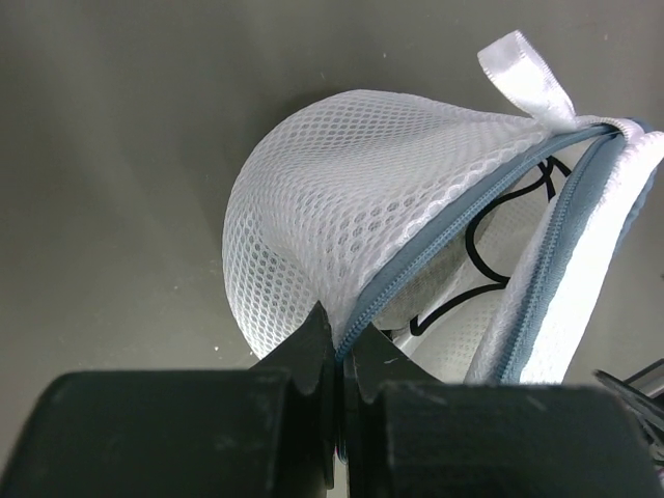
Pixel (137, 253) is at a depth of 8.1 in.
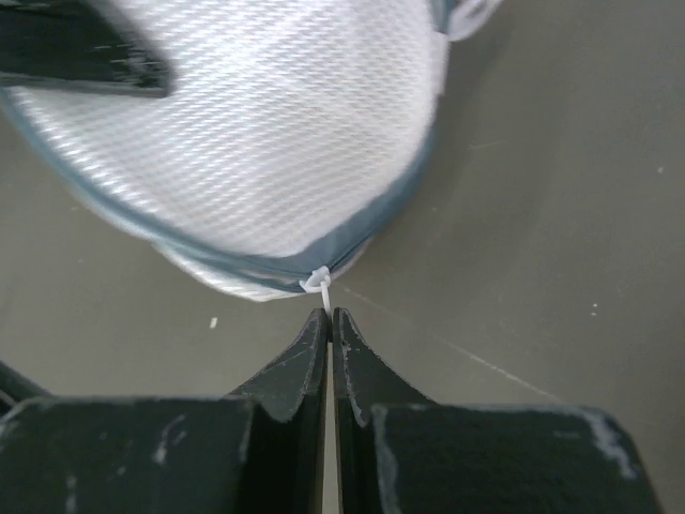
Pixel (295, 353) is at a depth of 3.9 in.
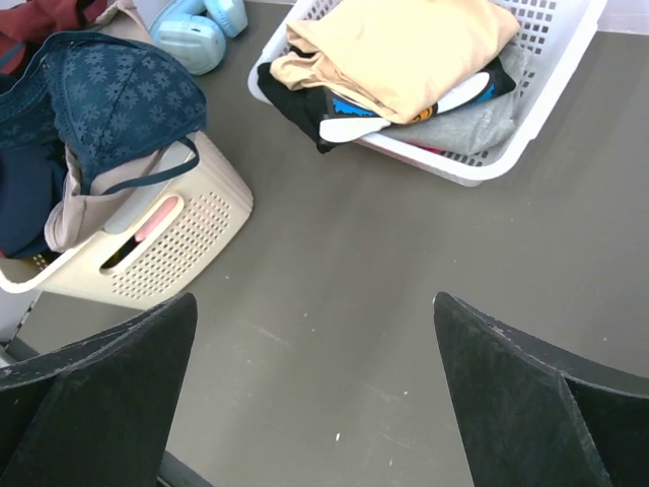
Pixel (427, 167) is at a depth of 18.8 in.
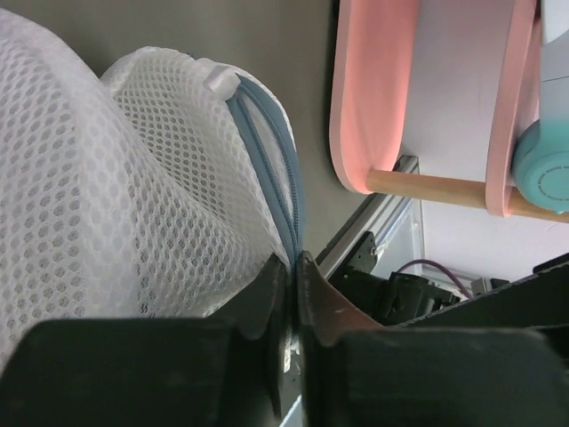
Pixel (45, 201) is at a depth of 4.7 in.
